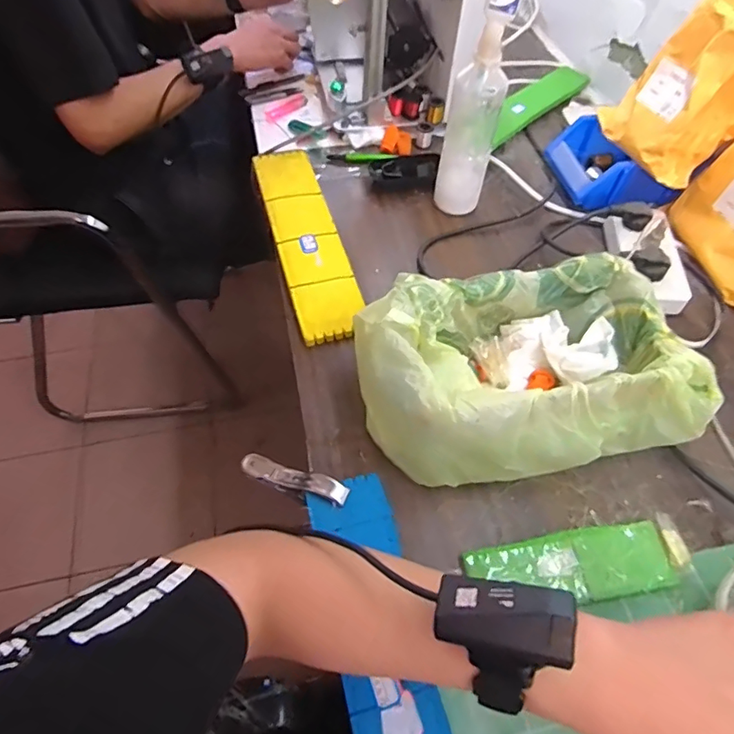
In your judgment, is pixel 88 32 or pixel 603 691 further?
pixel 88 32

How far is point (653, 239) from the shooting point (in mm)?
601

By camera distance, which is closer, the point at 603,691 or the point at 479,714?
the point at 603,691

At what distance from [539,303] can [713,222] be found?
318 mm

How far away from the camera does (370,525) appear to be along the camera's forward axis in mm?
426

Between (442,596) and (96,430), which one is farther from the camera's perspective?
(96,430)

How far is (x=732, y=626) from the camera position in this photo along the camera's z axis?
28.6 cm

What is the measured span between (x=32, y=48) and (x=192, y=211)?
0.32 metres

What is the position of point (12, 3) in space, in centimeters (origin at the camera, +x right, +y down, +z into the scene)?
(-51.4, -52.7, 71.4)

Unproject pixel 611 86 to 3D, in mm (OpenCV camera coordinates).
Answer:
(402, -461, 811)

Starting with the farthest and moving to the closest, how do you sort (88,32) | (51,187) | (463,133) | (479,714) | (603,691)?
(51,187)
(88,32)
(463,133)
(479,714)
(603,691)

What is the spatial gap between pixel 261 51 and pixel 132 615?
0.83m

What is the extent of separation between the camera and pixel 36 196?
0.86m

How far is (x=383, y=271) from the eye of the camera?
0.62m

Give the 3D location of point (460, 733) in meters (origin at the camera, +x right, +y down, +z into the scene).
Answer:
(0.069, 0.272, 0.366)

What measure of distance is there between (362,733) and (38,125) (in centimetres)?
99.6

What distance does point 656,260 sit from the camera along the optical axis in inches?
22.23

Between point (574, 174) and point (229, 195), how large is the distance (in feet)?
1.97

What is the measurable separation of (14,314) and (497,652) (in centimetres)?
102.8

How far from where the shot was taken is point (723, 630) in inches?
11.07

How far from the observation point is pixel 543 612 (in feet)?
0.80

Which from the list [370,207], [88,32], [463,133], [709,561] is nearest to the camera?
[709,561]

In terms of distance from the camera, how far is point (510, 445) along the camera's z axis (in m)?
0.42
